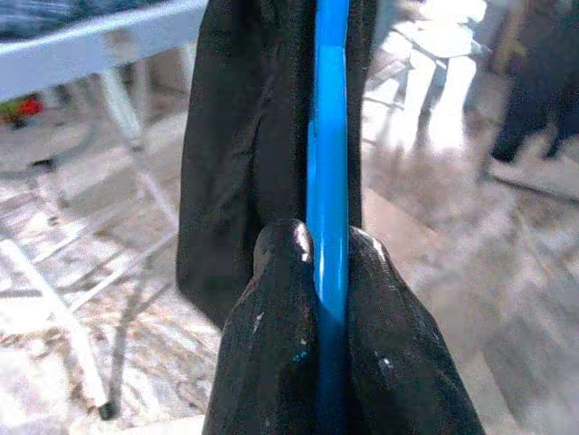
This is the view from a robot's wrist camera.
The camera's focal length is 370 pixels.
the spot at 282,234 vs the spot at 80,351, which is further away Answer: the spot at 80,351
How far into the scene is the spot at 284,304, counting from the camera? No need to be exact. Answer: 0.06 metres
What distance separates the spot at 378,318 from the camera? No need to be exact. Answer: 0.06 metres
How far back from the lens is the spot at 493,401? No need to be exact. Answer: 0.81 metres
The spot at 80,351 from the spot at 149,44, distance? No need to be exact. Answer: 0.70 metres
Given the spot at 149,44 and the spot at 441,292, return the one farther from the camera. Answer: the spot at 441,292
